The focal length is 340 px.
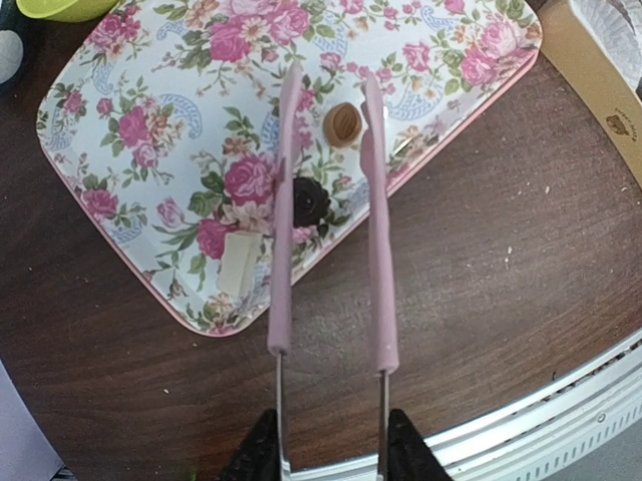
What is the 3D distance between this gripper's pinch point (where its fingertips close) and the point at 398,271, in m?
0.126

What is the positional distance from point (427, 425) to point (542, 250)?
0.504 ft

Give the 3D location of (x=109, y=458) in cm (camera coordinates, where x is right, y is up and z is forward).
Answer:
(-21.3, -20.2, 23.7)

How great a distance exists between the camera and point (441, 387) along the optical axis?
220mm

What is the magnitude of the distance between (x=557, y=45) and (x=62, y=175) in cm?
33.7

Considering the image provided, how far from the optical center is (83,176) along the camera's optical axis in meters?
0.180

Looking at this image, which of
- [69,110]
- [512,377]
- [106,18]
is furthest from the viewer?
[512,377]

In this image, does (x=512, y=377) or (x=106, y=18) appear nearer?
(x=106, y=18)

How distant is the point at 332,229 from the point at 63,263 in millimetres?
206

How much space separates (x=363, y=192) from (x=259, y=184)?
6.0cm

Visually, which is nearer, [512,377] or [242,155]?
[242,155]

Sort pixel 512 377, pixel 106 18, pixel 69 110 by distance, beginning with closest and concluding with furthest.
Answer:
pixel 106 18 < pixel 69 110 < pixel 512 377

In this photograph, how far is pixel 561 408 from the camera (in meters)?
0.228

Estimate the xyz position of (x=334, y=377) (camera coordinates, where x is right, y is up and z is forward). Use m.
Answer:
(0.003, -0.086, 0.218)

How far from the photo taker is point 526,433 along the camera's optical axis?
0.757ft

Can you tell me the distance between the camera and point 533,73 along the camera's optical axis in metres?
0.181

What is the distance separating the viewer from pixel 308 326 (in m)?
0.211

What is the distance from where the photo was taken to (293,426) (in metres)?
0.225

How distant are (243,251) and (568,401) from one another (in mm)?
293

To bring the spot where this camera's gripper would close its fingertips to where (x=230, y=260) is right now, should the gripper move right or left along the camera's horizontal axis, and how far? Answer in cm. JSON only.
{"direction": "left", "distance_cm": 5.5}

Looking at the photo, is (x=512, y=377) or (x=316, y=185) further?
(x=512, y=377)

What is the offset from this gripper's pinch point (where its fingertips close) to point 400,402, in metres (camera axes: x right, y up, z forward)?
(0.050, -0.056, 0.129)

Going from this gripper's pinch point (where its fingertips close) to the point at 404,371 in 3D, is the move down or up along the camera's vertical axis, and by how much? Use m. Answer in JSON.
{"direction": "down", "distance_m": 0.030}

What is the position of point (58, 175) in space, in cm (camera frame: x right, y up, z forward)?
(-20.0, 5.5, 19.1)

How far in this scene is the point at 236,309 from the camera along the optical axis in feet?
0.655

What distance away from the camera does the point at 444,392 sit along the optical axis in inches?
8.71

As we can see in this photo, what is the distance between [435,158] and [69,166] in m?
0.237
